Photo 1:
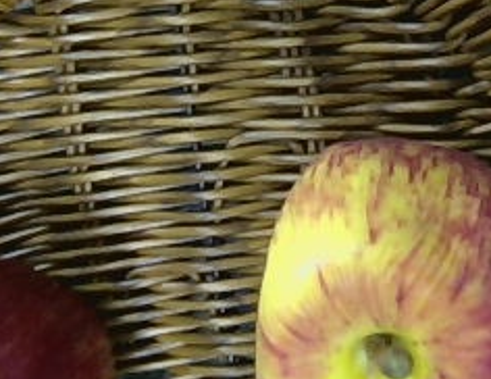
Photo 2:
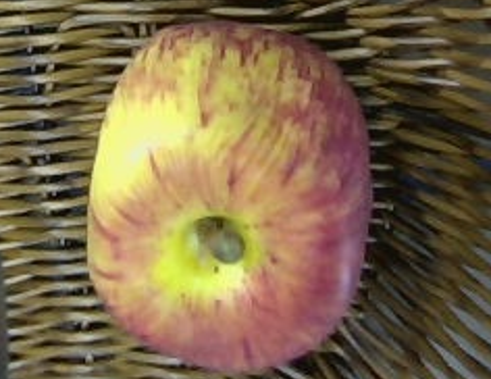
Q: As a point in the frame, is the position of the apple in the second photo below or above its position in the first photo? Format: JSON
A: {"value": "above"}
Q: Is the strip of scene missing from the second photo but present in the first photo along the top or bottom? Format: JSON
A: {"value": "top"}
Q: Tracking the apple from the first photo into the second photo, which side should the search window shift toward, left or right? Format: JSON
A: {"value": "left"}
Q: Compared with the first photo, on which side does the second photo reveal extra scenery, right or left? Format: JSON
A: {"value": "right"}
